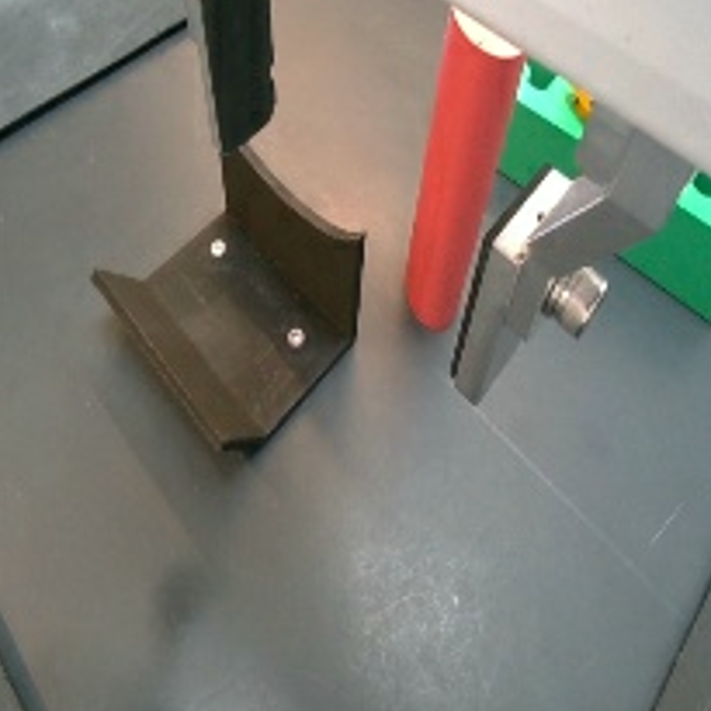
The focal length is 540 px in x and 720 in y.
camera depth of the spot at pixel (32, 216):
14.5 in
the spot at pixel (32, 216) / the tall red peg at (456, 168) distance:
11.7 in
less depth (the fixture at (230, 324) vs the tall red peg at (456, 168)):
the tall red peg
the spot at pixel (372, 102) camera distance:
17.6 in
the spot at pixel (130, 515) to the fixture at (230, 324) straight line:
4.0 in
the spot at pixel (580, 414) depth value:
13.2 in
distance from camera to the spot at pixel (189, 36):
18.5 in
